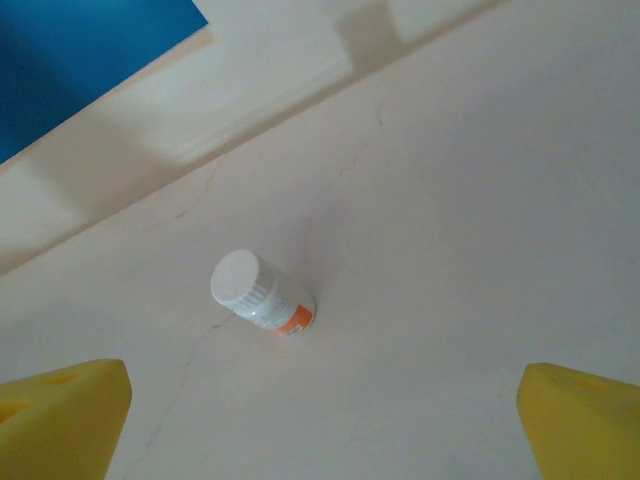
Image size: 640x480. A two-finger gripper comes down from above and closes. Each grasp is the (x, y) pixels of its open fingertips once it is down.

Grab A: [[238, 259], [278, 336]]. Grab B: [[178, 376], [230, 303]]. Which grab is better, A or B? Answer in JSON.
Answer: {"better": "A", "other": "finger_hits_object"}

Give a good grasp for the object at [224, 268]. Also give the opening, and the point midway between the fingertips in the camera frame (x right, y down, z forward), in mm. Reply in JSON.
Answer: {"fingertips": [[235, 330], [284, 256]], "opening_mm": 64, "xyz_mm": [-42, 38, 288]}

